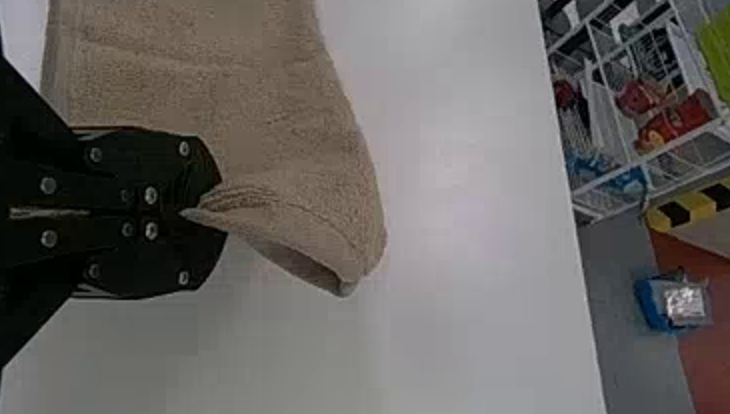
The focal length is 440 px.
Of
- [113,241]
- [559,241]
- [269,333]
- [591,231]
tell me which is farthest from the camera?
[591,231]

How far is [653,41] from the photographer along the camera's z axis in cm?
167.7

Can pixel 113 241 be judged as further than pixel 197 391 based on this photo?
No

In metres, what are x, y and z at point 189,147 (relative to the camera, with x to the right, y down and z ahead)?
(-0.071, -0.024, 0.175)

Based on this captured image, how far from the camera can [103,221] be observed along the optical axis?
13.6 centimetres

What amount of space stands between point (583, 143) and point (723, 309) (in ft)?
4.11

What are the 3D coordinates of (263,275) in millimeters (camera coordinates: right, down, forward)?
(-62, 42, 266)

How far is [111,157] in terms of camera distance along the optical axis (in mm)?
143

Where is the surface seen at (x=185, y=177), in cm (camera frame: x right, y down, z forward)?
(-7.2, -1.2, 17.4)

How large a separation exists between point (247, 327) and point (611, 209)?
5.903 feet

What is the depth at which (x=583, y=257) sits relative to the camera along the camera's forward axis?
175.8 centimetres

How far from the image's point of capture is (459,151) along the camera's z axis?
1.284ft

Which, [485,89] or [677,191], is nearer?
[485,89]

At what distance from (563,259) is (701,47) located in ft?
4.65

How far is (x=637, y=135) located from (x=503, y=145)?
135.6cm

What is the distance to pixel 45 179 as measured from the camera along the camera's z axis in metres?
0.11

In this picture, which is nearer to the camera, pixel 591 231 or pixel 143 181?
pixel 143 181

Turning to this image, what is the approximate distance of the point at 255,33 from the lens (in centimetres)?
31.9

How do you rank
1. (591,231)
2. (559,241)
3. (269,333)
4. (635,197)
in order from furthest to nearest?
1. (591,231)
2. (635,197)
3. (559,241)
4. (269,333)

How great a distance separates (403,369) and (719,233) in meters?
2.45

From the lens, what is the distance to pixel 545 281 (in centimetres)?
37.5

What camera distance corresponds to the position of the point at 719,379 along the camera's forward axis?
75.11 inches

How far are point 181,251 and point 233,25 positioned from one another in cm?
20.6
